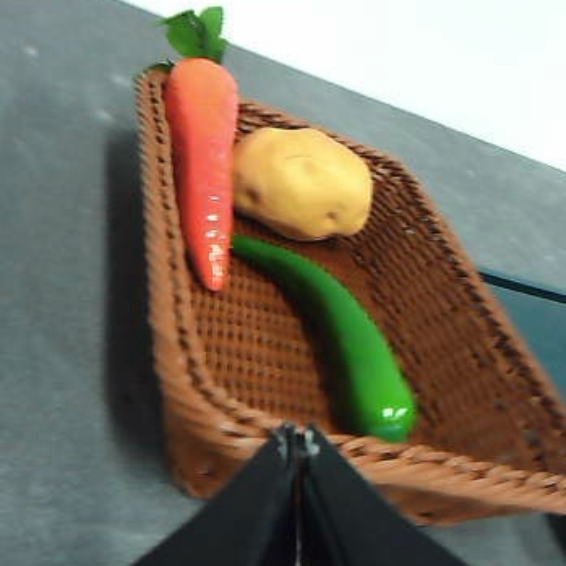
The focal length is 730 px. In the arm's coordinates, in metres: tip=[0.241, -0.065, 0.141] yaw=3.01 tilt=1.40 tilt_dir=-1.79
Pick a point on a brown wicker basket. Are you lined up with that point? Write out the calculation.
Brown wicker basket: pixel (192, 398)
Where the gripper would land if lowered vertically: below the picture
Gap right in the picture: about -0.006 m
Gap up in the picture: about 0.081 m
Picture right, in the arm's axes = (cos(yaw), sin(yaw)) = (cos(3.01), sin(3.01)) = (-0.991, 0.131)
Picture up, in the arm's axes = (-sin(yaw), cos(yaw)) = (-0.131, -0.991)
Move = gap right * picture right + gap up * picture up = -0.006 * (-0.991, 0.131) + 0.081 * (-0.131, -0.991) = (-0.005, -0.081) m
Goal = tip + move = (0.241, -0.065) + (-0.005, -0.081) = (0.236, -0.146) m
Distance to move = sqrt((-0.005)^2 + (-0.081)^2) = 0.081 m
Lined up (within 0.02 m)? 0.081 >= 0.02, so no
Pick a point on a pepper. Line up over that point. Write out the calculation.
Pepper: pixel (343, 343)
Where the gripper would land if lowered vertically: below the picture
Gap right in the picture: about 0.065 m
Gap up in the picture: about 0.182 m
Picture right, in the arm's axes = (cos(yaw), sin(yaw)) = (cos(3.01), sin(3.01)) = (-0.991, 0.131)
Picture up, in the arm's axes = (-sin(yaw), cos(yaw)) = (-0.131, -0.991)
Move = gap right * picture right + gap up * picture up = 0.065 * (-0.991, 0.131) + 0.182 * (-0.131, -0.991) = (-0.088, -0.172) m
Goal = tip + move = (0.241, -0.065) + (-0.088, -0.172) = (0.153, -0.237) m
Distance to move = sqrt((-0.088)^2 + (-0.172)^2) = 0.193 m
Lined up before moving (within 0.02 m)? 0.193 >= 0.02, so no
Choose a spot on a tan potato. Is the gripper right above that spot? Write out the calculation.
Tan potato: pixel (304, 185)
Where the gripper would land if lowered vertically: below the picture
Gap right in the picture: about 0.036 m
Gap up in the picture: about 0.297 m
Picture right, in the arm's axes = (cos(yaw), sin(yaw)) = (cos(3.01), sin(3.01)) = (-0.991, 0.131)
Picture up, in the arm's axes = (-sin(yaw), cos(yaw)) = (-0.131, -0.991)
Move = gap right * picture right + gap up * picture up = 0.036 * (-0.991, 0.131) + 0.297 * (-0.131, -0.991) = (-0.075, -0.290) m
Goal = tip + move = (0.241, -0.065) + (-0.075, -0.290) = (0.166, -0.355) m
Distance to move = sqrt((-0.075)^2 + (-0.290)^2) = 0.300 m
Lined up (within 0.02 m)? 0.300 >= 0.02, so no
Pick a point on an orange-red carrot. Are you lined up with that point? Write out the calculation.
Orange-red carrot: pixel (201, 161)
Where the gripper would land if lowered vertically: below the picture
Gap right in the picture: about -0.024 m
Gap up in the picture: about 0.271 m
Picture right, in the arm's axes = (cos(yaw), sin(yaw)) = (cos(3.01), sin(3.01)) = (-0.991, 0.131)
Picture up, in the arm's axes = (-sin(yaw), cos(yaw)) = (-0.131, -0.991)
Move = gap right * picture right + gap up * picture up = -0.024 * (-0.991, 0.131) + 0.271 * (-0.131, -0.991) = (-0.012, -0.272) m
Goal = tip + move = (0.241, -0.065) + (-0.012, -0.272) = (0.229, -0.337) m
Distance to move = sqrt((-0.012)^2 + (-0.272)^2) = 0.272 m
Lined up (within 0.02 m)? 0.272 >= 0.02, so no
